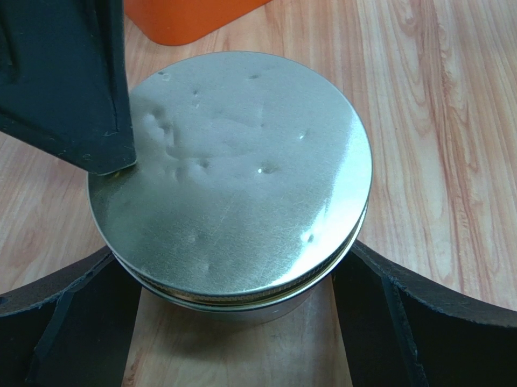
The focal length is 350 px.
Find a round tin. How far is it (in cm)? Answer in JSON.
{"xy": [229, 216], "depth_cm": 8.9}
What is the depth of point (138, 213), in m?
0.091
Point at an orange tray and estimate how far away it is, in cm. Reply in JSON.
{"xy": [174, 22], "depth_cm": 20.1}
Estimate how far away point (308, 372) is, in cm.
13.4
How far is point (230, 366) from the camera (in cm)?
13.6
